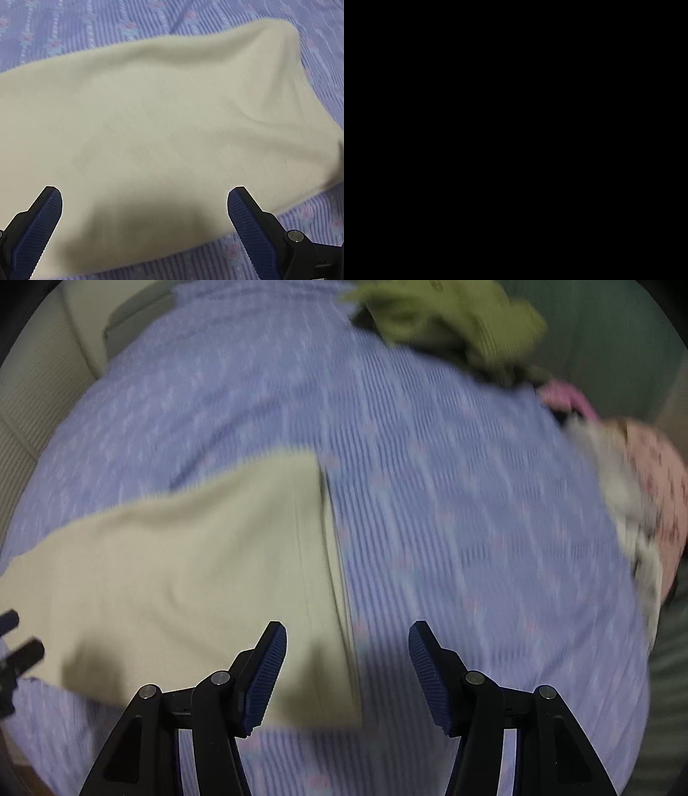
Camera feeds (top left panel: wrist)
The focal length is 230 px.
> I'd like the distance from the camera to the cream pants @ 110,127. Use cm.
22.6 centimeters
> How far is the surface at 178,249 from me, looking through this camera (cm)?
20.1 centimeters
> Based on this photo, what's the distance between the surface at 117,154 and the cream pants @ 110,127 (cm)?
2.9 centimeters
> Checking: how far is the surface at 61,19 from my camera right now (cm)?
26.7 centimeters
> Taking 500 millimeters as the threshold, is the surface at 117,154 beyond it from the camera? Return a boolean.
False
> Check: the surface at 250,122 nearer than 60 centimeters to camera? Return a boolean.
True
